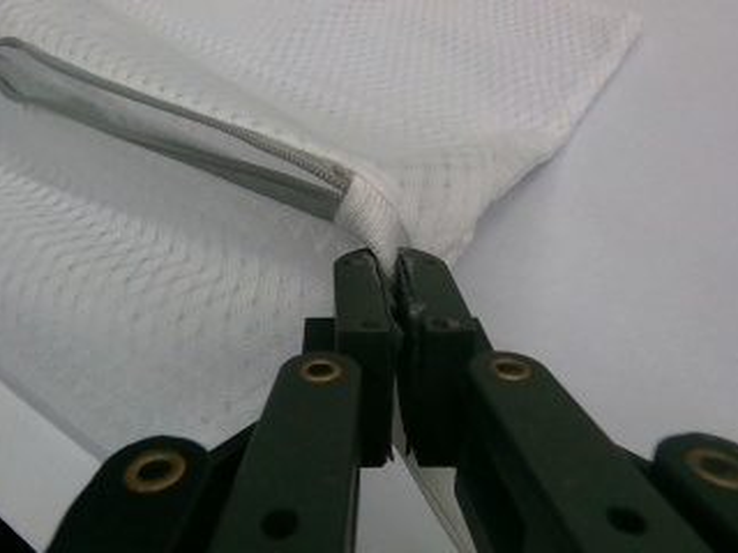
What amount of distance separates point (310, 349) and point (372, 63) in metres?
0.212

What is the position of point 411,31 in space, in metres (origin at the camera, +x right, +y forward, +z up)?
(0.024, 0.280, 0.137)

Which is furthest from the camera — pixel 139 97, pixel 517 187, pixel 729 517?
pixel 517 187

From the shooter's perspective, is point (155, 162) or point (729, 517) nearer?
point (729, 517)

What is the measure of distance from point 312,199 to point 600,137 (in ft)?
0.517

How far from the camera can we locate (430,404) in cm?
7.9

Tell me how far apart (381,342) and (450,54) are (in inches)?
9.17

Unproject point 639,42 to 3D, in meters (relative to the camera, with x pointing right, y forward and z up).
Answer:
(0.157, 0.292, 0.135)

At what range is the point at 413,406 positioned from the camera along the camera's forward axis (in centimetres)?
8.1

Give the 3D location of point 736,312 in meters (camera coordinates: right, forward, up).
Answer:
(0.128, 0.177, -0.012)

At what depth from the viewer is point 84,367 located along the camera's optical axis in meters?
0.134

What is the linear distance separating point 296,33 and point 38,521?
24.5cm

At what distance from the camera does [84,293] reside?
5.82 inches

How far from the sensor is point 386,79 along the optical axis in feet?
0.814

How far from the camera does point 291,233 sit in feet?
0.511

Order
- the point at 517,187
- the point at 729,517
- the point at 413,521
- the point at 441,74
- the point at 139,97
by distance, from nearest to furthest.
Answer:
the point at 729,517 < the point at 413,521 < the point at 139,97 < the point at 517,187 < the point at 441,74

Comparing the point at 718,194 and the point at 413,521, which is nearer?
the point at 413,521

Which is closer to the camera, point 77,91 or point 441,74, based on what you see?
point 77,91

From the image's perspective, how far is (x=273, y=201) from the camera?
0.160 m

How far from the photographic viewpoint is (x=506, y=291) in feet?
0.576

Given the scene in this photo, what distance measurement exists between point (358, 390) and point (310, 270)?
87 mm

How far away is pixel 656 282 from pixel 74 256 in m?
0.200

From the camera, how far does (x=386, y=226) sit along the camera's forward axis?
10.9 centimetres
